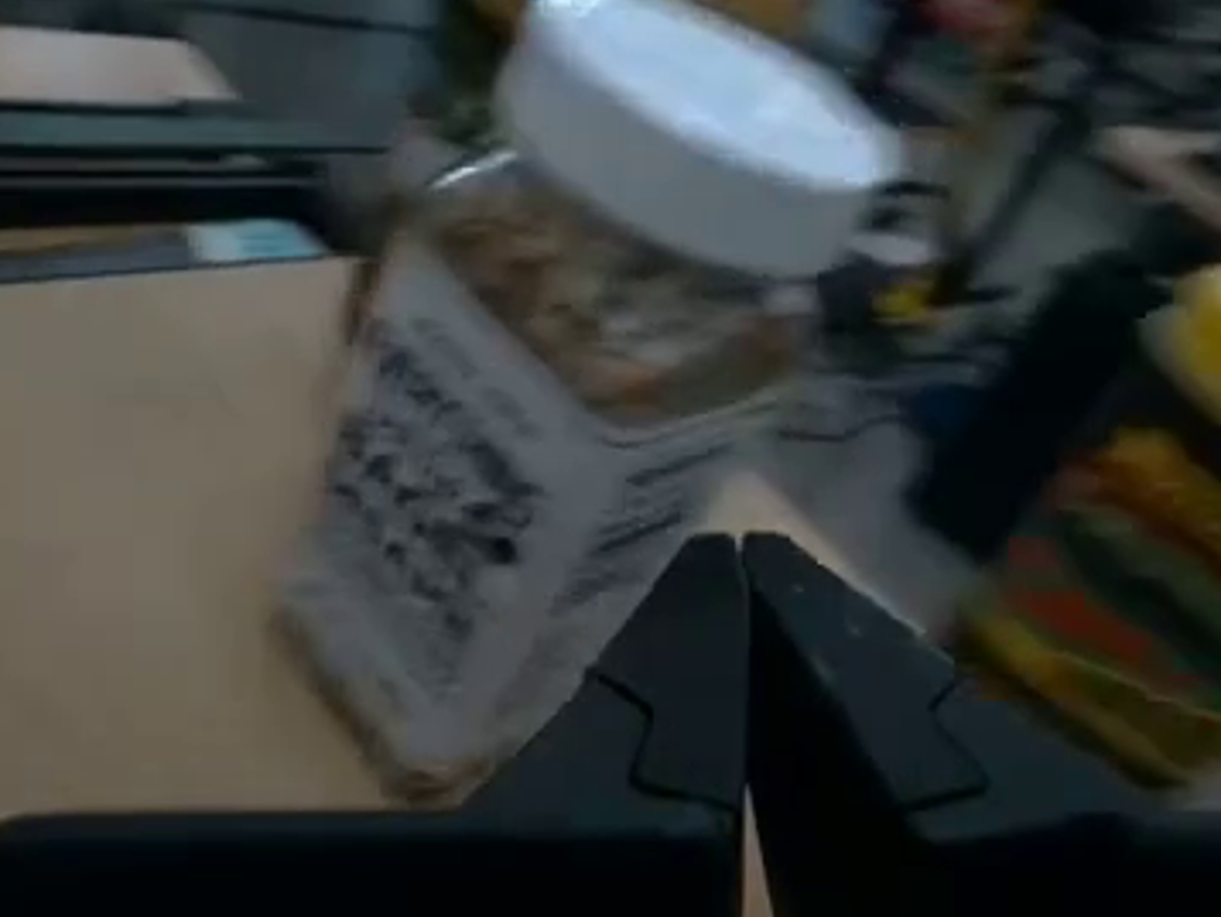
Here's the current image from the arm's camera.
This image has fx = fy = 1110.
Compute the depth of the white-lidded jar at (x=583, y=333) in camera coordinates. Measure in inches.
4.9 in.
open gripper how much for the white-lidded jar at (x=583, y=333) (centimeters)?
5.0 cm.
